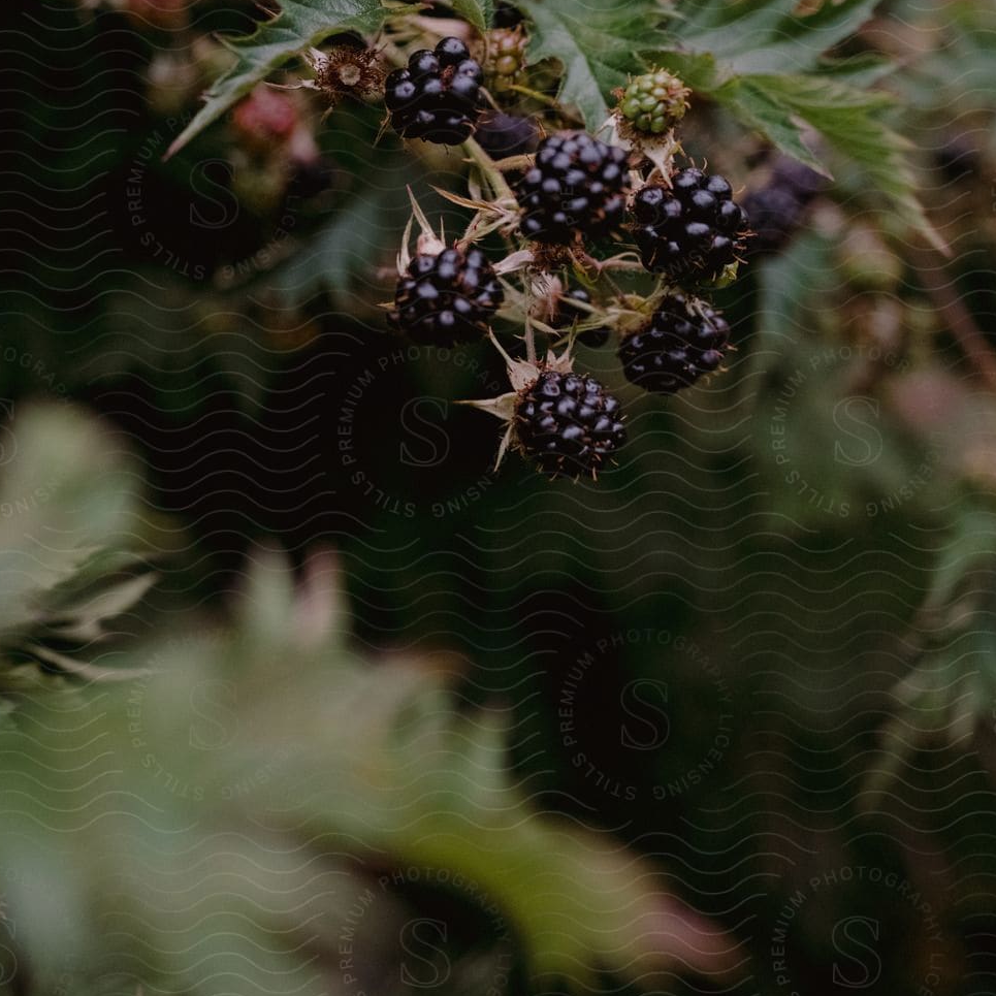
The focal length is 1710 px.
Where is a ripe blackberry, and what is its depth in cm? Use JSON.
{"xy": [572, 189], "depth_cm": 25.8}
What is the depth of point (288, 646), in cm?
39.4
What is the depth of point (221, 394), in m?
0.374
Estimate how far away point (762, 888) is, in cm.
47.2
